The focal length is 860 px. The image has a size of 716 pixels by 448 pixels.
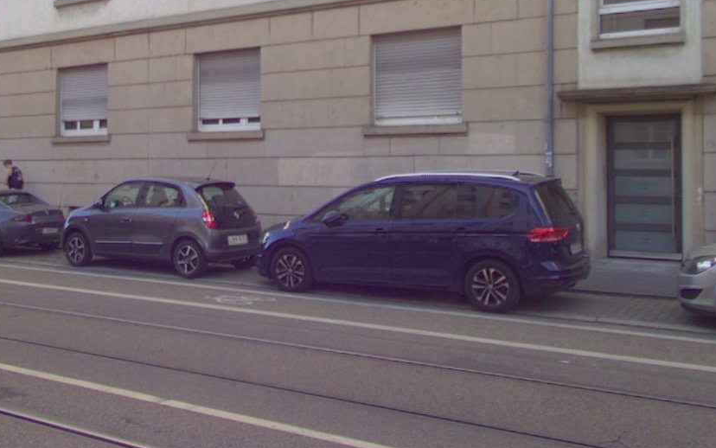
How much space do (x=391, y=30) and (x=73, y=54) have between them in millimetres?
8099

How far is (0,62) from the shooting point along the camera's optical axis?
20.5 meters

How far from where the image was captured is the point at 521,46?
14.6 m

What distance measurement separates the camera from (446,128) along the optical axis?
1517 centimetres

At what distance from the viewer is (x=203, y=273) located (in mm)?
13208

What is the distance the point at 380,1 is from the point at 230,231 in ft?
17.0

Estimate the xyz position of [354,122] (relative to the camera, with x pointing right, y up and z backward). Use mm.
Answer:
(-91, 1809, -16023)

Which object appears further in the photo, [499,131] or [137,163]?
[137,163]

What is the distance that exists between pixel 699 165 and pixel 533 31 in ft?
10.2

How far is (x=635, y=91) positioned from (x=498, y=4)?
2613 millimetres

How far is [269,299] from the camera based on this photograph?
37.0 ft

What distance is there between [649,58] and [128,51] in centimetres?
1051

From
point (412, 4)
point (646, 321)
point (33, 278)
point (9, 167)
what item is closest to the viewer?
point (646, 321)

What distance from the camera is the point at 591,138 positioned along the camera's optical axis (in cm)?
1427

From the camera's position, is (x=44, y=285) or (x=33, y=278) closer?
(x=44, y=285)

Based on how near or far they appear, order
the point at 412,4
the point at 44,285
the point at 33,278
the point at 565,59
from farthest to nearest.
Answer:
the point at 412,4 > the point at 565,59 > the point at 33,278 > the point at 44,285

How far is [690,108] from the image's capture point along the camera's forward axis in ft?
44.7

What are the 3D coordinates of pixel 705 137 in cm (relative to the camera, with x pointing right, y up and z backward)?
(488, 126, -1354)

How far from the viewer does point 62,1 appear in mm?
19607

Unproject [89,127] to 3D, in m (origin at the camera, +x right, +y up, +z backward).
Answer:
(-6.43, 2.23, -19.93)

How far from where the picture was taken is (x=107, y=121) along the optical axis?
18830 mm

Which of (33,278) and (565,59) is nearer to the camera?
(33,278)

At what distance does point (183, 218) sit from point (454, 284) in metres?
4.44
